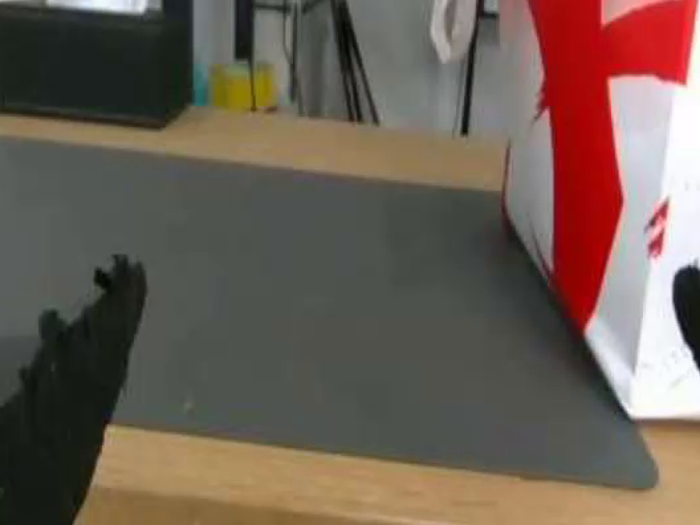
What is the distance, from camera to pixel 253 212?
1.803 feet

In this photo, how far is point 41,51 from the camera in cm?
74.0

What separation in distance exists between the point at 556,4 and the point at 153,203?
0.352 metres

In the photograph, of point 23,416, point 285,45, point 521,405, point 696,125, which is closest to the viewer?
point 23,416

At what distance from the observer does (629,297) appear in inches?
12.84

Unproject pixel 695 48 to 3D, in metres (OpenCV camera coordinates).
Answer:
(0.159, -0.073, 0.292)

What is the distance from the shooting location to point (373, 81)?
317.8cm

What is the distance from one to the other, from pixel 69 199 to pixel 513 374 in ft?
1.260

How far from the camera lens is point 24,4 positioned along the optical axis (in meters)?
0.738

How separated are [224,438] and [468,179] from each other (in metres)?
0.440

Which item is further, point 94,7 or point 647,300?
point 94,7

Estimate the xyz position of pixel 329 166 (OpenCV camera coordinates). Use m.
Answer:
(-0.020, -0.076, 0.690)

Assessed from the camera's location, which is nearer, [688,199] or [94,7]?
[688,199]

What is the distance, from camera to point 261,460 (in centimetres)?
29.7

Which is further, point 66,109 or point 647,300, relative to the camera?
point 66,109

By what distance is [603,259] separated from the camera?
34.0 cm

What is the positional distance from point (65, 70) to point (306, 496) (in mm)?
607

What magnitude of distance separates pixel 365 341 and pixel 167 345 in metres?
0.115

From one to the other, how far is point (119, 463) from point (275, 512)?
0.240 ft

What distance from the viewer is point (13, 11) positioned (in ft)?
2.403

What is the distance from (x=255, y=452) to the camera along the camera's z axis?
300 millimetres

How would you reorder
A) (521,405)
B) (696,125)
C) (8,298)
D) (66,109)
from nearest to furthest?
(696,125) → (521,405) → (8,298) → (66,109)

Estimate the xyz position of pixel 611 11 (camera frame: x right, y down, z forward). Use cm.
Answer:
(13.1, -9.3, 31.9)
